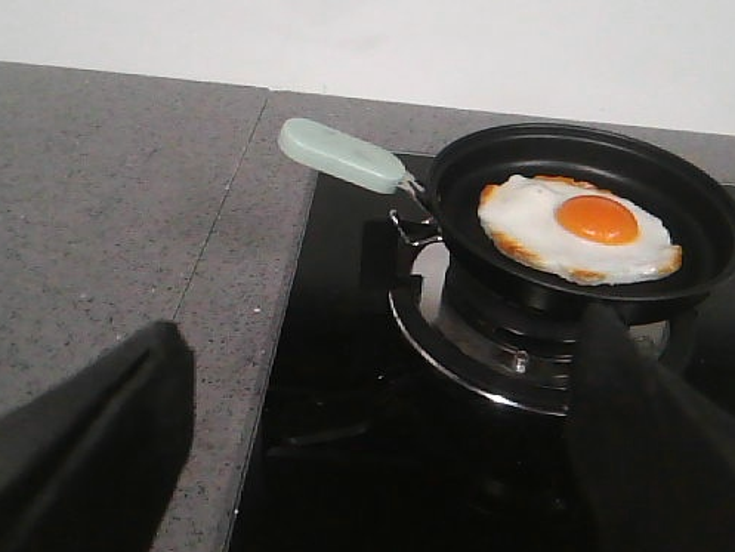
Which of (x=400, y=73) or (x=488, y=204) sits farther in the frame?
(x=400, y=73)

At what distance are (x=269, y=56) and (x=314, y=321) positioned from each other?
31.3 centimetres

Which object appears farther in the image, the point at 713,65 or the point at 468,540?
the point at 713,65

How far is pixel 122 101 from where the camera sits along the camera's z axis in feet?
1.997

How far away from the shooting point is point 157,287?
0.434 metres

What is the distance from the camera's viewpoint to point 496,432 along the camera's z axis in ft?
1.186

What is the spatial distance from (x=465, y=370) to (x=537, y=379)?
3.8cm

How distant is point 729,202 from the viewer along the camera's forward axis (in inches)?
14.45

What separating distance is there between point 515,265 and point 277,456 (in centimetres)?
14.0

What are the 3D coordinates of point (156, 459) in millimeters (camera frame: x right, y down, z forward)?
(-29, 25, 103)

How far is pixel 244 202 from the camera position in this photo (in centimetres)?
51.1

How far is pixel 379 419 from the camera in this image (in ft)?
1.196

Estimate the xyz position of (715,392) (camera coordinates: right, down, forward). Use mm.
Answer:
(186, 62, 390)

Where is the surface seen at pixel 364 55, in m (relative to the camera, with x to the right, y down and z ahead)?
(-0.003, -0.193, 0.624)

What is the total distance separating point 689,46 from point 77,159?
50.0 cm

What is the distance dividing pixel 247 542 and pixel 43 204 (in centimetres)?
28.7

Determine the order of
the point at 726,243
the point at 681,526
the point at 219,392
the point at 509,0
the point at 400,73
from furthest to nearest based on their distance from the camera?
the point at 400,73, the point at 509,0, the point at 219,392, the point at 726,243, the point at 681,526

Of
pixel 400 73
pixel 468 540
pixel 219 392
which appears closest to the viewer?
pixel 468 540

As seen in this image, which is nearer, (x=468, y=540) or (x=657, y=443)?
(x=657, y=443)

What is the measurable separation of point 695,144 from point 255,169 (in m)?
0.386

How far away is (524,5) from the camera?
58.3cm

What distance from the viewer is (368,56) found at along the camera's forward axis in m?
0.625

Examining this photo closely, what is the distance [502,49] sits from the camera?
0.610 meters
